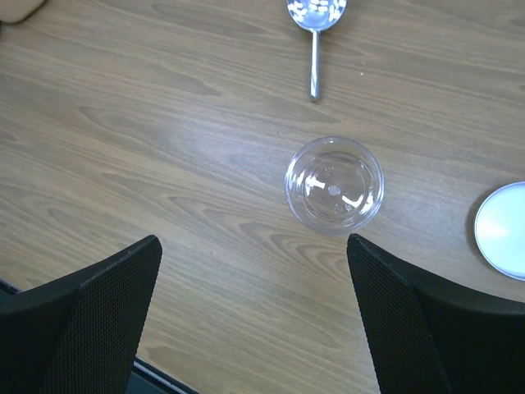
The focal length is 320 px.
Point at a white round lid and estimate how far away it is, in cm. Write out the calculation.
Pixel: (502, 232)
Edge pixels: (499, 188), (499, 271)
Apparent size = 271 - 188 = 83 px
Real size ~ 7.3 cm
Depth = focal length * real size / apparent size = 320 * 7.3 / 83 = 28.1 cm
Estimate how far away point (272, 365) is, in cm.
32.8
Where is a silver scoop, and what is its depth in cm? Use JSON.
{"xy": [316, 16], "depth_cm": 30.9}
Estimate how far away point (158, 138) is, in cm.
37.8
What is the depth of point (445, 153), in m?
0.303
